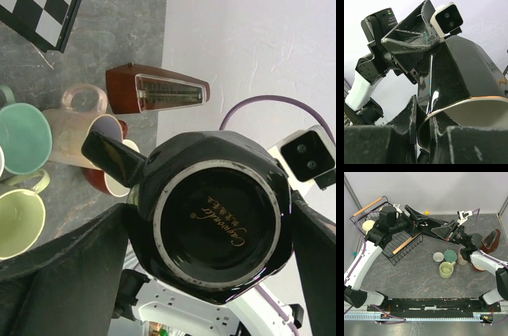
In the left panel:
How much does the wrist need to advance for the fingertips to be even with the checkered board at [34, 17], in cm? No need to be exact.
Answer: 34 cm.
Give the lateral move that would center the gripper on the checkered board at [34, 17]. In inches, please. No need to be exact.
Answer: Left: 9 in.
